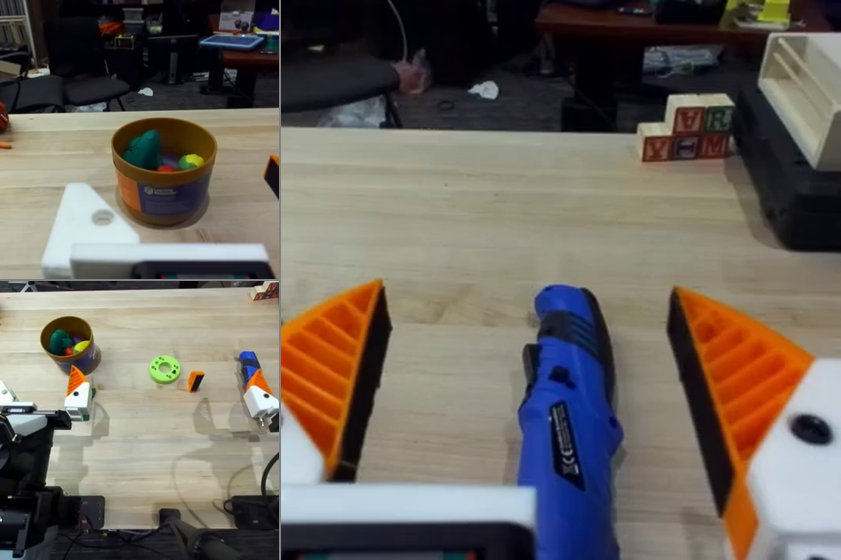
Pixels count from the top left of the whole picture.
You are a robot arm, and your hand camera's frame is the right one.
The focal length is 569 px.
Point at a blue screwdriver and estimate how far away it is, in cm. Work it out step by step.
Pixel: (566, 406)
Opposite edges: (519, 421), (618, 424)
Size in pixels = √((618 − 519)² + (424 − 421)²) = 99 px
Actual size ≈ 5.4 cm
Depth = focal length × actual size ÷ size in pixels = 569 × 5.4 ÷ 99 = 31.0 cm
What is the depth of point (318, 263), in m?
0.461
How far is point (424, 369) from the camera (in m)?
0.373
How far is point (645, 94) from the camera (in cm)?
282.9
